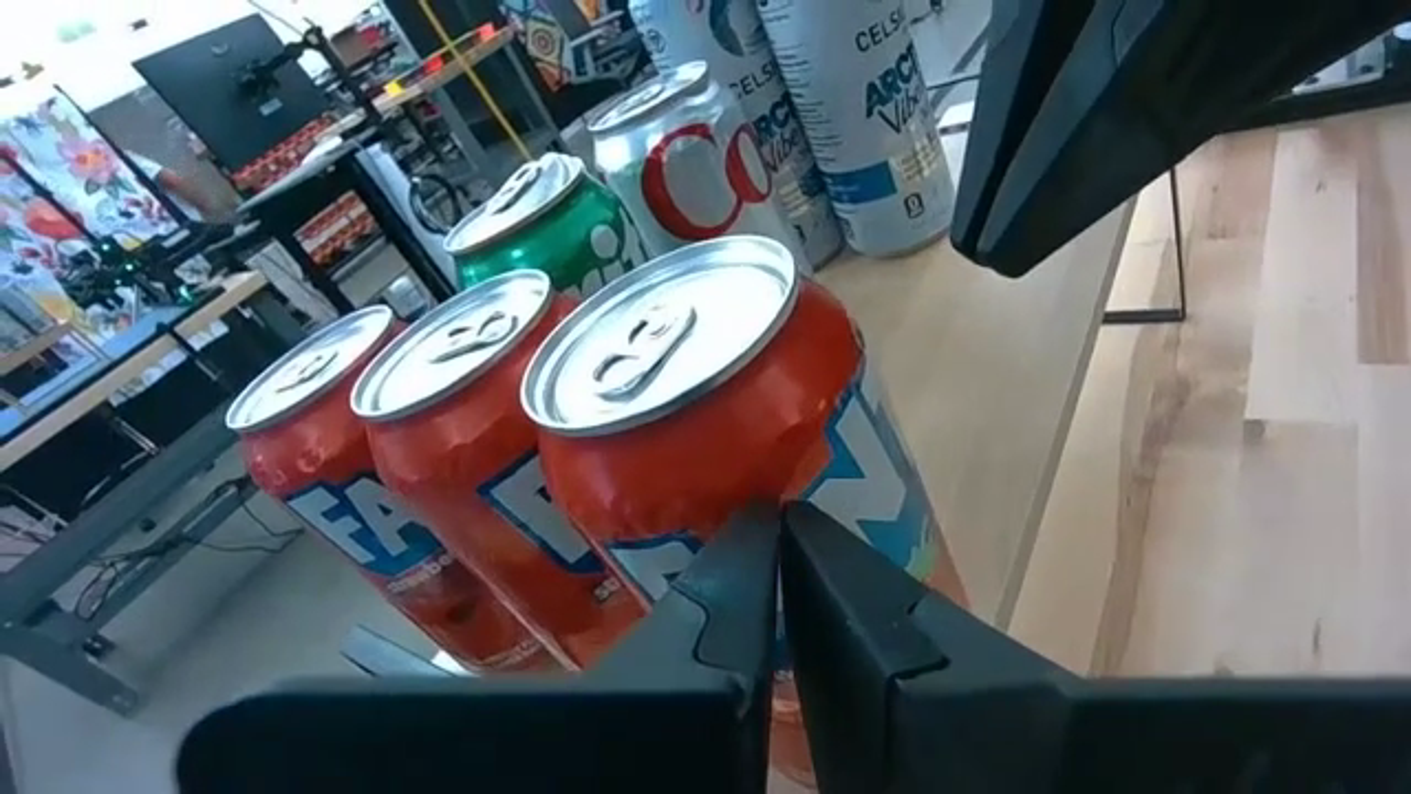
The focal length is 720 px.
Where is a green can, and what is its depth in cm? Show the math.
Pixel: (552, 228)
Edge pixels: (460, 286), (614, 196)
Span in pixels = √((614 - 460)² + (286 - 196)²) = 178 px
Actual span ≈ 6.0 cm
Distance from the camera = focal length × actual span / span in pixels = 720 × 6.0 / 178 = 24.3 cm
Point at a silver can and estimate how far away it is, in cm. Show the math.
Pixel: (845, 51)
Edge pixels: (808, 134), (927, 95)
Span in pixels = √((927 - 808)² + (134 - 95)²) = 125 px
Actual span ≈ 5.4 cm
Distance from the camera = focal length × actual span / span in pixels = 720 × 5.4 / 125 = 31.1 cm
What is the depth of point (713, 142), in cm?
26.8
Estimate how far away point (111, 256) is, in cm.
242.6
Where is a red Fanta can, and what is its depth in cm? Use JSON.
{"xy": [708, 404], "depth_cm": 10.5}
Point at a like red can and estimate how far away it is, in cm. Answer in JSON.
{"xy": [292, 417], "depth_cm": 18.5}
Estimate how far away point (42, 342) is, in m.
2.025
